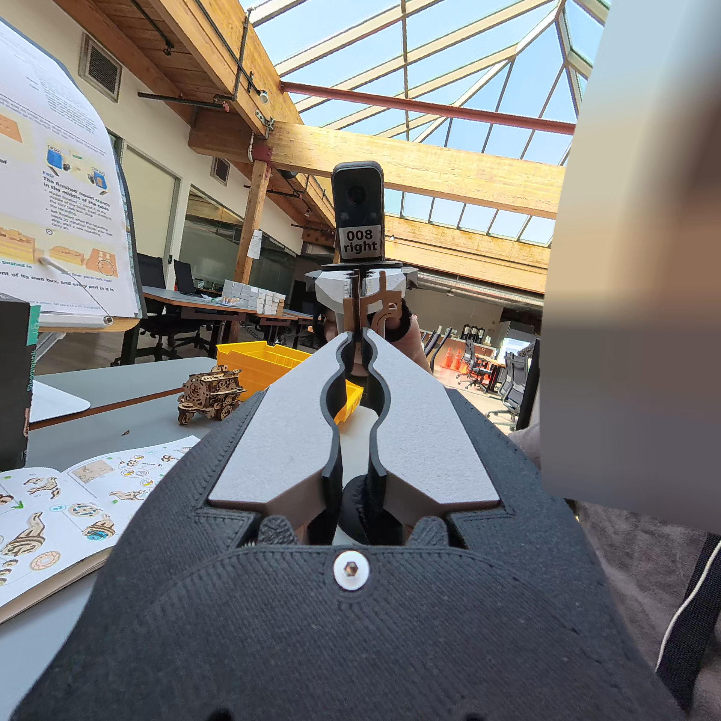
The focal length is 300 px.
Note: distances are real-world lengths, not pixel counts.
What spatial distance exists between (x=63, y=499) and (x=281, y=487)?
32.5 cm

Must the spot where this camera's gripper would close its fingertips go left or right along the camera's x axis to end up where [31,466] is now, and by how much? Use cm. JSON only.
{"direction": "left", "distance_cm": 33.7}

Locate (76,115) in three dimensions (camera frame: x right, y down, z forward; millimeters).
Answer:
(-390, -335, 414)

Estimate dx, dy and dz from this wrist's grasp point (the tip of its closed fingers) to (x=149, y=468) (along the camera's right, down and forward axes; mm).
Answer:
(-239, 137, 191)

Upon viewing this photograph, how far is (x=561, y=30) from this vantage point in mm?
4258

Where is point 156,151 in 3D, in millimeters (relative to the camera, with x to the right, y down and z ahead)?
(-2886, -2955, 4285)

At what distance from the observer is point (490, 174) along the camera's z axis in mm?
4041

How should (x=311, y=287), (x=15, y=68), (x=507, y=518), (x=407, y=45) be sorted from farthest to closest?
(x=407, y=45)
(x=15, y=68)
(x=311, y=287)
(x=507, y=518)

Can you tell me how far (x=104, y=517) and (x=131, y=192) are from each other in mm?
5450

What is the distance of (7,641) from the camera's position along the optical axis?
0.177 metres

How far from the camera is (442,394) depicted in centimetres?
9.4

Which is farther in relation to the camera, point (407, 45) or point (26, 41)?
point (407, 45)

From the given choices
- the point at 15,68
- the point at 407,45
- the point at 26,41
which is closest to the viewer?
the point at 15,68

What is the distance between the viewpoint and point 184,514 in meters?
0.062

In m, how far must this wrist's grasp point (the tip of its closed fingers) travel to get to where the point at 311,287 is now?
0.089

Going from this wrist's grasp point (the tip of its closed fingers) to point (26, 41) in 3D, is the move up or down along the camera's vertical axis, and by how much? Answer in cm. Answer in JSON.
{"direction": "up", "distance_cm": 43.9}

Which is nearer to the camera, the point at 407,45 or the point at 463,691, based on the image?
the point at 463,691

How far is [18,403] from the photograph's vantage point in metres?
0.281

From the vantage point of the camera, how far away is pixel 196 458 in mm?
75

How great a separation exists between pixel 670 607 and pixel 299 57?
20.641 feet

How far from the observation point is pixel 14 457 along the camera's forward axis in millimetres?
290

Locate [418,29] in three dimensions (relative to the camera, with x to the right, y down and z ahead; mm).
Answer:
(832, -4715, 4309)

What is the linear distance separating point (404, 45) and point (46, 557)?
6523 millimetres

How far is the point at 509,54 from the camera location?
4613mm

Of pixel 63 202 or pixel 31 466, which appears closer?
pixel 31 466

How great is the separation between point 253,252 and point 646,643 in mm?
5376

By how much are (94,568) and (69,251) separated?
386 mm
